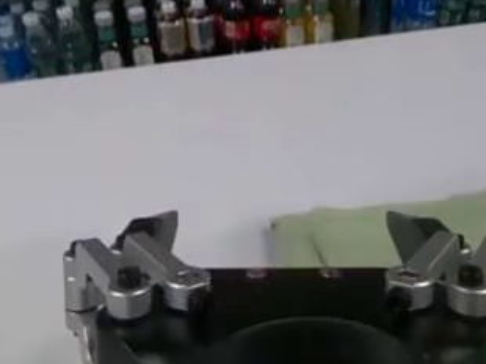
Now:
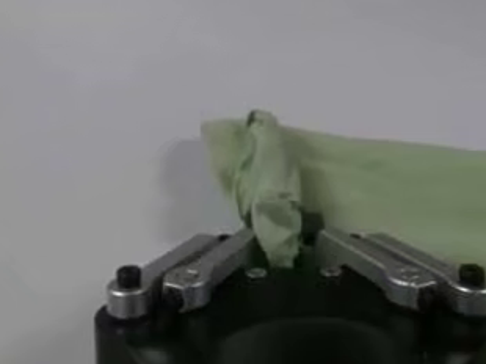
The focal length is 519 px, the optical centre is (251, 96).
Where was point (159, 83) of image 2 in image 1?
out of view
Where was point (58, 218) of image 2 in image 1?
out of view
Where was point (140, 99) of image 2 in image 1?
out of view
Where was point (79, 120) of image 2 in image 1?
out of view
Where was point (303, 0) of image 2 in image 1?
[288, 186]
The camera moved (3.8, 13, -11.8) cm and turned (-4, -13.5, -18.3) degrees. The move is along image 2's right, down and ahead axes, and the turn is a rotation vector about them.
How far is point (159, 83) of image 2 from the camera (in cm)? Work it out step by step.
In image 1: out of view, so can't triangulate
Depth ≈ 32.5 cm
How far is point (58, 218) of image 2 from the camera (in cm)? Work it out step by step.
In image 1: out of view, so can't triangulate
Depth ≈ 23.6 cm
